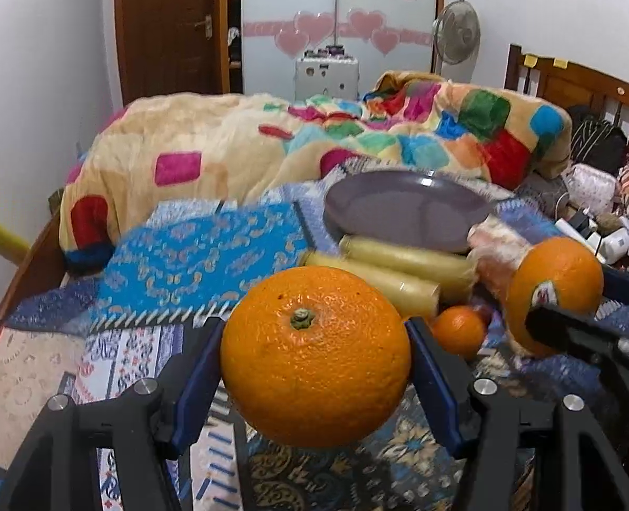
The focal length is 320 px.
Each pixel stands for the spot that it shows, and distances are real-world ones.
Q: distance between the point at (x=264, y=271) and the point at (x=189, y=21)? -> roughly 259.6 cm
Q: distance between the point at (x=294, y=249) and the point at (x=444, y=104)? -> roughly 77.2 cm
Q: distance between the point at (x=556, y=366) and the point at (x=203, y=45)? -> roughly 274.4 cm
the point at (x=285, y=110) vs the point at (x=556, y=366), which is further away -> the point at (x=285, y=110)
